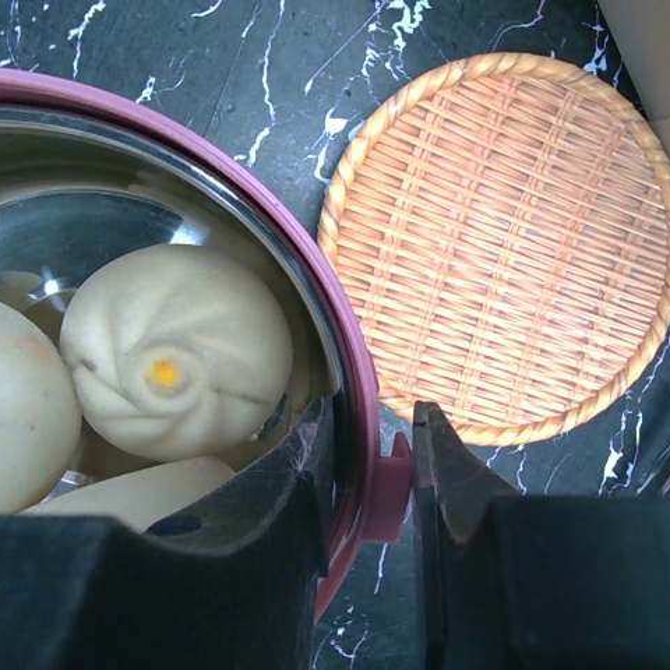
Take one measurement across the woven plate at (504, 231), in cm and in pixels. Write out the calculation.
Real size: about 17.6 cm
Edges: (440, 67), (581, 422)
Size in pixels = sqrt((581 - 440)^2 + (422 - 67)^2) = 382 px
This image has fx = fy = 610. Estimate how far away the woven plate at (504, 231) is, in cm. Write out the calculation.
Distance from the camera = focal length * real size / size in pixels = 610 * 17.6 / 382 = 28.1 cm
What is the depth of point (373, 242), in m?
0.27
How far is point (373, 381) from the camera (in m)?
0.13
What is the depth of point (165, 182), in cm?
14.2
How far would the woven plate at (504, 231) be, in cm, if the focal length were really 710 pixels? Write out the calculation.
Distance from the camera = focal length * real size / size in pixels = 710 * 17.6 / 382 = 32.7 cm
